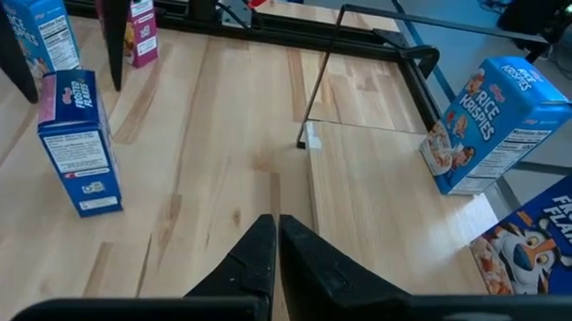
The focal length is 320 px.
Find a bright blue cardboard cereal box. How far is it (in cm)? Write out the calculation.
Pixel: (508, 109)
Edge pixels: (457, 98), (519, 160)
Apparent size = sqrt((519 - 457)^2 + (160 - 98)^2) = 88 px
Real size: about 8.0 cm
Distance from the camera = focal length * real size / apparent size = 320 * 8.0 / 88 = 29.1 cm
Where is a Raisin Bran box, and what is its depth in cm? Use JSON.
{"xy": [139, 43], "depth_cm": 45.7}
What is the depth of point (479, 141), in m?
0.294
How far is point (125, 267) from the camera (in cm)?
29.5
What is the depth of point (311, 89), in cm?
50.9
